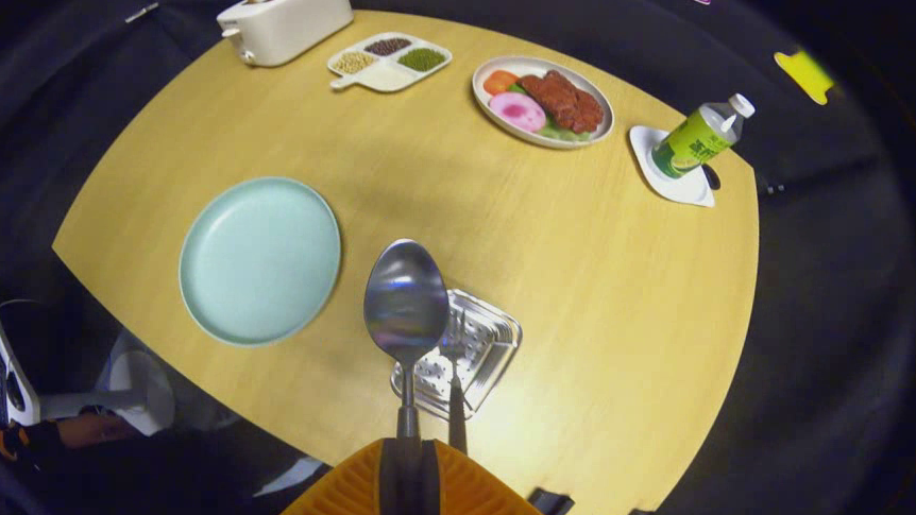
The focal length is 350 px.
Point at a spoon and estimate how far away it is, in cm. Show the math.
Location: (407, 307)
Edge pixels: (372, 338), (440, 338)
Span in the image = 440 - 372 = 68 px
Physical span: about 3.3 cm
Distance from the camera = focal length * physical span / span in the image = 350 * 3.3 / 68 = 17.0 cm
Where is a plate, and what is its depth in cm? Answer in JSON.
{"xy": [260, 243], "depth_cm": 37.4}
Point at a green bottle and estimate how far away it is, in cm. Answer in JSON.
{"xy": [681, 158], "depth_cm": 29.5}
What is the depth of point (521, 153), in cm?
37.6
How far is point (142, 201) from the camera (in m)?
0.404
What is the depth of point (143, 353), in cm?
121.1
